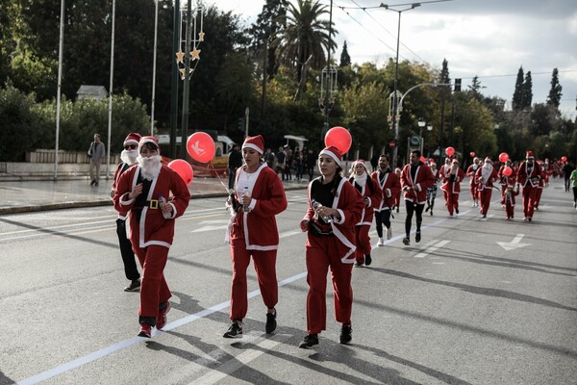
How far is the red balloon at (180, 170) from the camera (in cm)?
687.5
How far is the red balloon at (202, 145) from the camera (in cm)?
700.4
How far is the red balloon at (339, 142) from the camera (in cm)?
723.8
